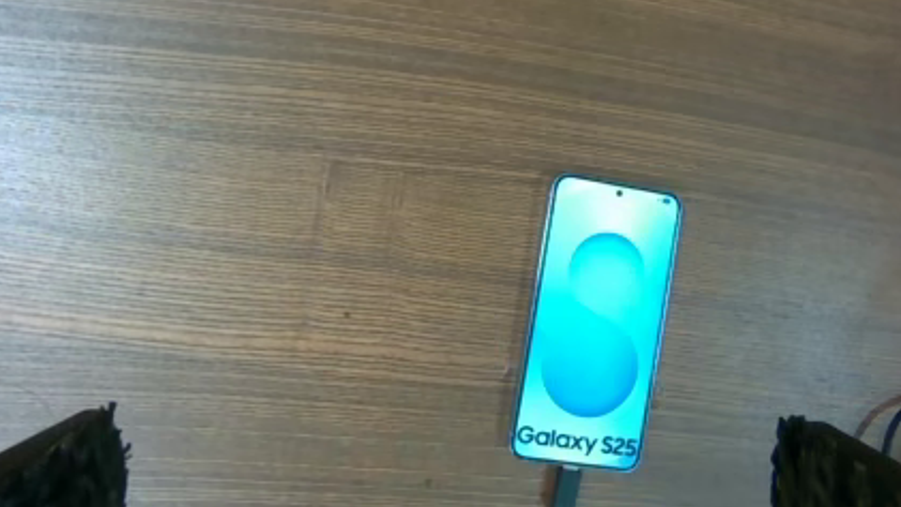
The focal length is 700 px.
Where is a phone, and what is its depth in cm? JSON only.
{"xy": [604, 272], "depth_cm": 35.6}
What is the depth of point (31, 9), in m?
0.32
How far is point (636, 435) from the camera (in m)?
0.36
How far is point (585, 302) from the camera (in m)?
0.35
